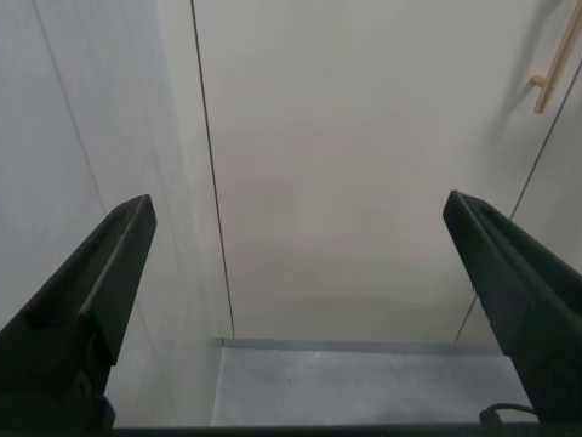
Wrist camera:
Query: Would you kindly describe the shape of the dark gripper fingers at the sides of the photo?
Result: They are long and angular, narrowing towards their tips.
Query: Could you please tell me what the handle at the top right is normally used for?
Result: It is normally used for pulling open a door.
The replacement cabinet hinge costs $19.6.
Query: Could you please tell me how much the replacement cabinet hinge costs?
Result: $19.6
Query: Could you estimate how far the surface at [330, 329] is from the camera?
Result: It's roughly 26.8 inches from the lens.
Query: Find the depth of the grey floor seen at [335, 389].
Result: The depth is 29.3 inches.
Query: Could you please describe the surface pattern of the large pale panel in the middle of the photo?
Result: It looks plain and smooth, with no printed pattern.
